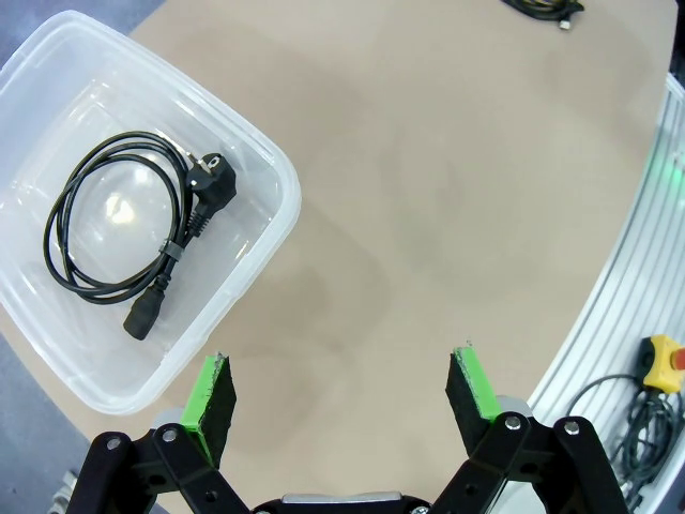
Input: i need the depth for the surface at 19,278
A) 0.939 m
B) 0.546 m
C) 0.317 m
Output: C)
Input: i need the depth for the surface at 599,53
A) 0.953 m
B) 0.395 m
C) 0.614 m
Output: B)
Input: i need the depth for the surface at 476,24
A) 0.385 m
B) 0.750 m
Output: A)
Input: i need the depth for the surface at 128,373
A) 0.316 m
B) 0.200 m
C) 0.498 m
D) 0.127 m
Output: A)
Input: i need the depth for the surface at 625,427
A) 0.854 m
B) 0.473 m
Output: B)
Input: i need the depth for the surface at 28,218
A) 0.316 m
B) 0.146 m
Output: A)
